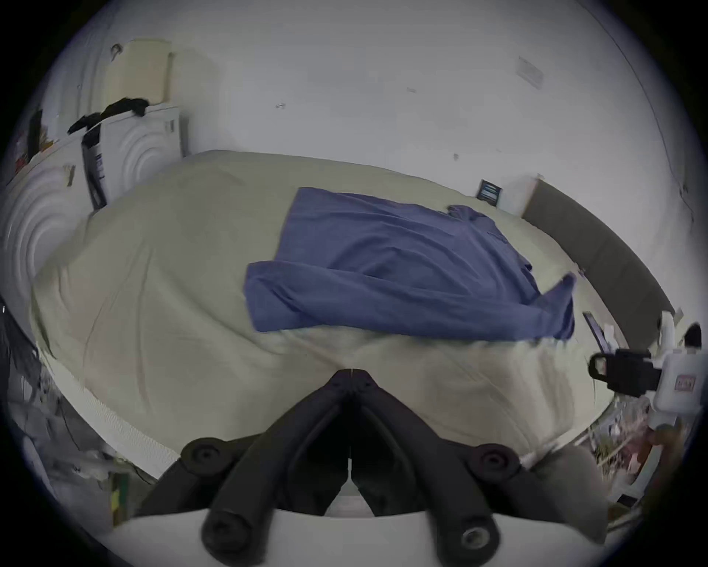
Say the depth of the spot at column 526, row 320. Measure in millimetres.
257
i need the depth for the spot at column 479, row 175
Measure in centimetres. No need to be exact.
100
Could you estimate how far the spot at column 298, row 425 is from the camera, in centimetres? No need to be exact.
6
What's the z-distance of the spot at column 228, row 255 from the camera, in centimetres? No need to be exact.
27
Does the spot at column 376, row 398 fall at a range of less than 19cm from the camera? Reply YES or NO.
YES.
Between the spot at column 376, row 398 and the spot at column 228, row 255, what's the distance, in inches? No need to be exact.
11
